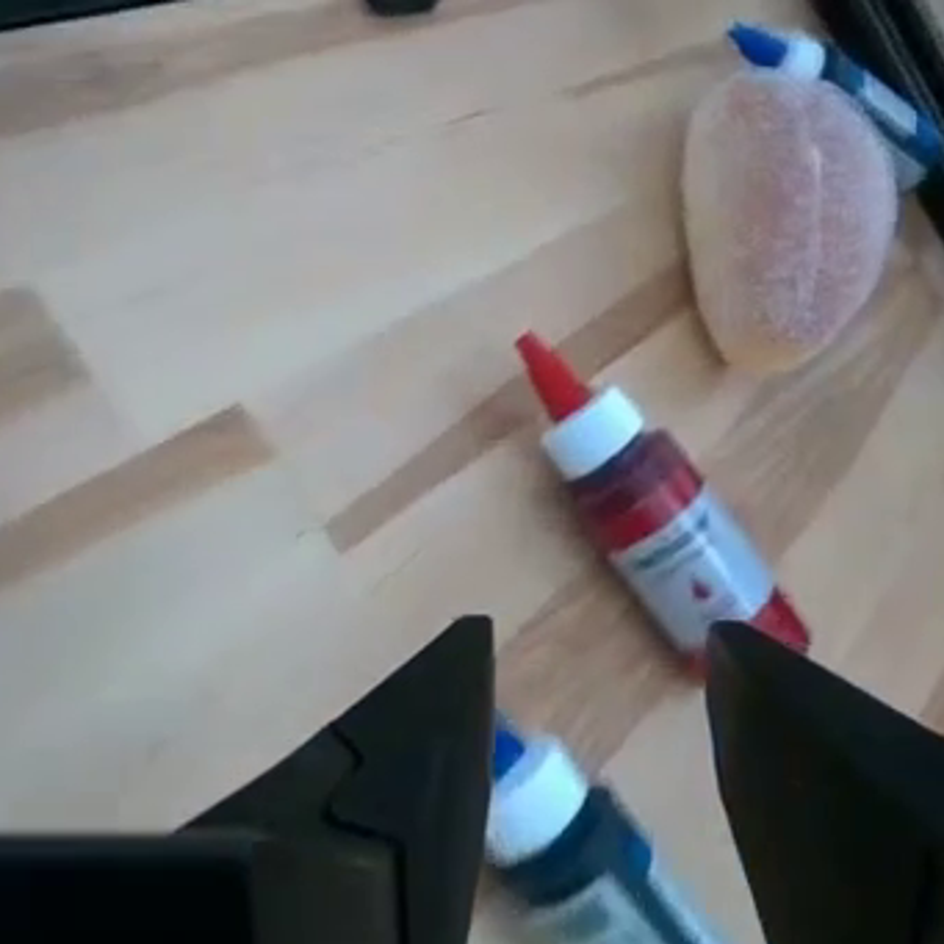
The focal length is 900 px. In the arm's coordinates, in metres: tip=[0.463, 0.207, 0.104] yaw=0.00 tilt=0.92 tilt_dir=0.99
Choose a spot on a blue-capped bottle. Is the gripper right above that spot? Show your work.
Blue-capped bottle: pixel (624, 931)
Spot straight below the gripper: (259, 741)
Error right in the picture ≈ 0.077 m
Error up in the picture ≈ -0.039 m
Picture right, in the arm's axes = (cos(yaw), sin(yaw)) = (cos(0.00), sin(0.00)) = (1.000, 0.000)
Picture up, in the arm's axes = (-sin(yaw), cos(yaw)) = (0.000, 1.000)
Move = error right * picture right + error up * picture up = 0.077 * (1.000, 0.000) + (-0.039) * (0.000, 1.000) = (0.077, -0.039) m
New position = tip + move = (0.463, 0.207) + (0.077, -0.039) = (0.540, 0.168) m
Distance to move = sqrt(0.077^2 + (-0.039)^2) = 0.086 m
Lined up (within 0.02 m)? 0.086 >= 0.02, so no
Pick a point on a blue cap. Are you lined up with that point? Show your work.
Blue cap: pixel (759, 42)
Spot straight below the gripper: (259, 741)
Error right in the picture ≈ 0.163 m
Error up in the picture ≈ 0.281 m
Picture right, in the arm's axes = (cos(yaw), sin(yaw)) = (cos(0.00), sin(0.00)) = (1.000, 0.000)
Picture up, in the arm's axes = (-sin(yaw), cos(yaw)) = (0.000, 1.000)
Move = error right * picture right + error up * picture up = 0.163 * (1.000, 0.000) + 0.281 * (0.000, 1.000) = (0.163, 0.281) m
New position = tip + move = (0.463, 0.207) + (0.163, 0.281) = (0.626, 0.488) m
Distance to move = sqrt(0.163^2 + 0.281^2) = 0.325 m
Lined up (within 0.02 m)? 0.325 >= 0.02, so no
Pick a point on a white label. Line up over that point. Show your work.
White label: pixel (693, 568)
Spot straight below the gripper: (259, 741)
Error right in the picture ≈ 0.106 m
Error up in the picture ≈ 0.051 m
Picture right, in the arm's axes = (cos(yaw), sin(yaw)) = (cos(0.00), sin(0.00)) = (1.000, 0.000)
Picture up, in the arm's axes = (-sin(yaw), cos(yaw)) = (0.000, 1.000)
Move = error right * picture right + error up * picture up = 0.106 * (1.000, 0.000) + 0.051 * (0.000, 1.000) = (0.106, 0.051) m
New position = tip + move = (0.463, 0.207) + (0.106, 0.051) = (0.569, 0.258) m
Distance to move = sqrt(0.106^2 + 0.051^2) = 0.118 m
Already lined up (within 0.02 m)? 0.118 >= 0.02, so no
